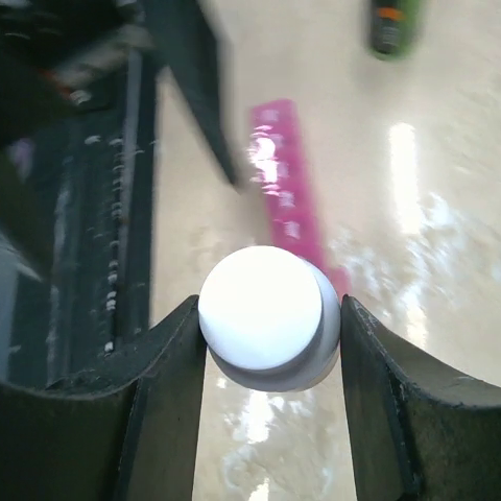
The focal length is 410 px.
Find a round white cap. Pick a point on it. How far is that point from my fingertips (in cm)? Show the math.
Where the fingertips would meet: at (274, 306), depth: about 14.9 cm
Round white cap: at (260, 302), depth: about 11.8 cm
Forward = object depth - fingertip depth = 11.8 - 14.9 = -3.1 cm
Right of the fingertips: about -0.4 cm
Down from the fingertips: about -0.5 cm
Distance = sqrt(forward^2 + right^2 + down^2) = sqrt((-3.1)^2 + (-0.4)^2 + (-0.5)^2) = 3.2 cm
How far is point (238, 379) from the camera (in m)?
0.13
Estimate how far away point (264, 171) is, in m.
0.37
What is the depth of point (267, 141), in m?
0.38
